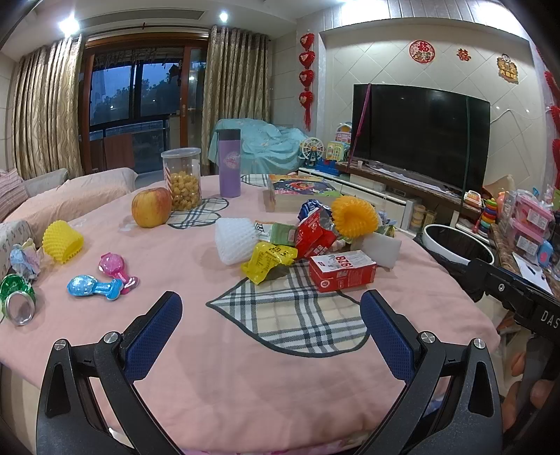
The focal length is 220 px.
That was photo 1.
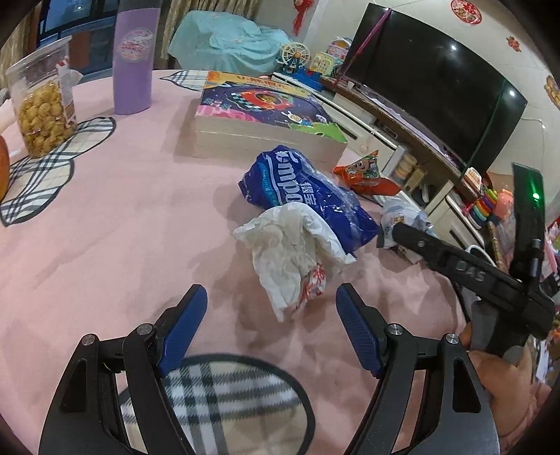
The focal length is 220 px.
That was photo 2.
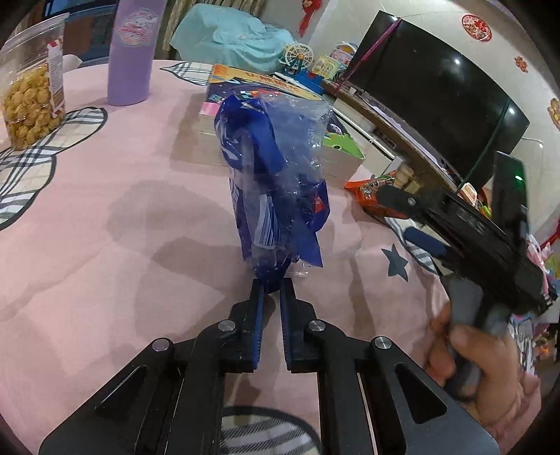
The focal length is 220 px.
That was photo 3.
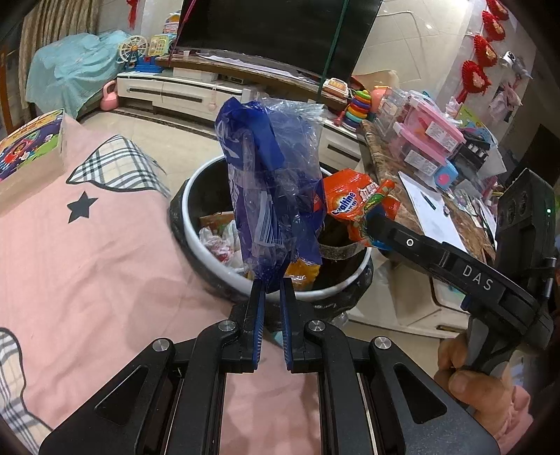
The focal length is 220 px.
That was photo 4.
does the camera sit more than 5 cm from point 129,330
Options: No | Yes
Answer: Yes
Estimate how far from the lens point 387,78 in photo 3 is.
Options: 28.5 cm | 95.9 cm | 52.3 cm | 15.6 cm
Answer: 95.9 cm
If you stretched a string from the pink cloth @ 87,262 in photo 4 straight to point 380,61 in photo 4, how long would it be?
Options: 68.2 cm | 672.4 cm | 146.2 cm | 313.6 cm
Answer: 146.2 cm
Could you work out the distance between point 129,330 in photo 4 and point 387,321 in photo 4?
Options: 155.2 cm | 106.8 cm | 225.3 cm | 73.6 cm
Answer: 73.6 cm
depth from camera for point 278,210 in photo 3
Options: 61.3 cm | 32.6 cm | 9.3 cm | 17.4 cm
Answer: 9.3 cm
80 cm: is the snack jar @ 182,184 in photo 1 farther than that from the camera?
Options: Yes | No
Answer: No
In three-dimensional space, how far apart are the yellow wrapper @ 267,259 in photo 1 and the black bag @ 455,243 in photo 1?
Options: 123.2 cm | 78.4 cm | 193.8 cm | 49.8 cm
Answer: 49.8 cm
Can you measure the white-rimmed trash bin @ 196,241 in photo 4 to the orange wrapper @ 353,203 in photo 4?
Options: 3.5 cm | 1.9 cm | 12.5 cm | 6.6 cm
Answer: 12.5 cm
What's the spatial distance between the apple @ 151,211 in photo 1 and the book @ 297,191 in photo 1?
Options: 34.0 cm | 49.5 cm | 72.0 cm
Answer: 34.0 cm
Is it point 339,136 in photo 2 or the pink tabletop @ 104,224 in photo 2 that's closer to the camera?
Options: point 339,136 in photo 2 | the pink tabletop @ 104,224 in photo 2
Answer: the pink tabletop @ 104,224 in photo 2
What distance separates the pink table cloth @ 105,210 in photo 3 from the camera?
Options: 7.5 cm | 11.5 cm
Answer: 11.5 cm
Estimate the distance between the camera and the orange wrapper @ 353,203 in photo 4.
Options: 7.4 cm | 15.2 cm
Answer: 15.2 cm
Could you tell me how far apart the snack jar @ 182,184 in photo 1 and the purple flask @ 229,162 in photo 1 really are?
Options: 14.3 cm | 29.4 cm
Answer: 14.3 cm
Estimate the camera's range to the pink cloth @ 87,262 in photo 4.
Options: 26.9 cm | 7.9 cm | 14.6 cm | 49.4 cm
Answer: 14.6 cm
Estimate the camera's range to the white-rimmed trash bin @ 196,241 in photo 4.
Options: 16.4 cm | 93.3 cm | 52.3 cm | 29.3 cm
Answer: 16.4 cm
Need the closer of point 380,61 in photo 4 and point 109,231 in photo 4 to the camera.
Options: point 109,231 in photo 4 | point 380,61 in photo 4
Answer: point 109,231 in photo 4
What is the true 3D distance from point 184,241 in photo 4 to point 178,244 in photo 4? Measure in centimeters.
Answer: 1.0 cm
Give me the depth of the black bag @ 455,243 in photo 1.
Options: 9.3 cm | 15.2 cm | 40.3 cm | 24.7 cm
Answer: 40.3 cm
